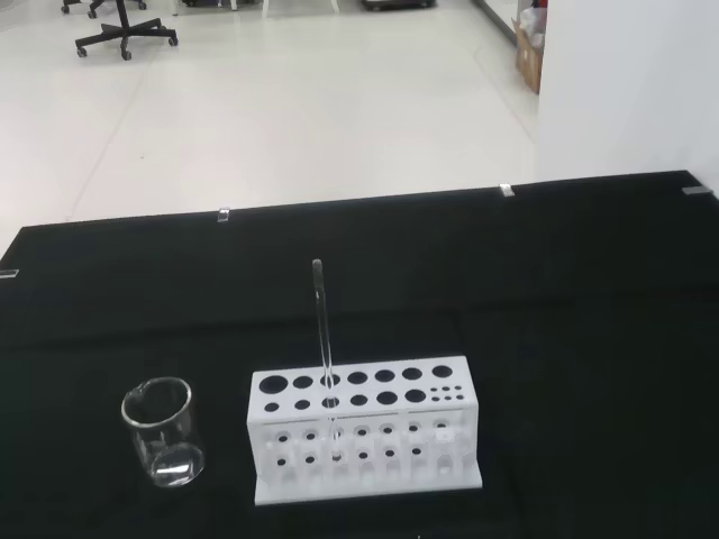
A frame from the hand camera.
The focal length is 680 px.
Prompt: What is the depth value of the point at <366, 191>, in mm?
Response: 2765 mm.

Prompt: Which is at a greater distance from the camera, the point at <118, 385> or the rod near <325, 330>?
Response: The point at <118, 385>.

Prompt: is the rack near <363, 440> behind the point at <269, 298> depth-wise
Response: No.

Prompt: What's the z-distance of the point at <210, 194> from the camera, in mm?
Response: 2812 mm.

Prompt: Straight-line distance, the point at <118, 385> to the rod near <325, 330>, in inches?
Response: 13.1 in.

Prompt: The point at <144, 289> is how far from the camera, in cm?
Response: 101.6 cm.

